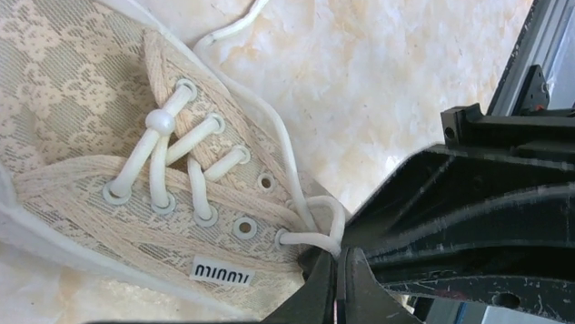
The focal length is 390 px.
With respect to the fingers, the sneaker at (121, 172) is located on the left.
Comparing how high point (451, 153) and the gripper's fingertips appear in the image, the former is higher.
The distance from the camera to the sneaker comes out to 134 mm.
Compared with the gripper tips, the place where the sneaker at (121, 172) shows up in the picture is higher.
